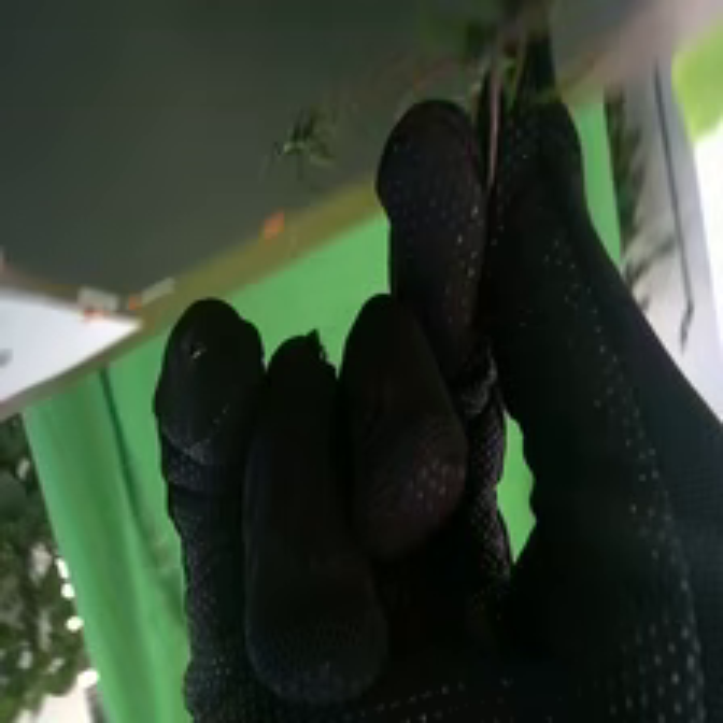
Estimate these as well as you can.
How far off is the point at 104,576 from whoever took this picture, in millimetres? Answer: 1159 millimetres or so.
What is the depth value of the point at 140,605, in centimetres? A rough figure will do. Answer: The depth is 118 centimetres.
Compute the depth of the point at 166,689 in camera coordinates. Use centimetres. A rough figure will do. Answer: 121 centimetres.
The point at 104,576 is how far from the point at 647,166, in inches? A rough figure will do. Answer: I'd say 126 inches.
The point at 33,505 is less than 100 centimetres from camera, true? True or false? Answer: False.
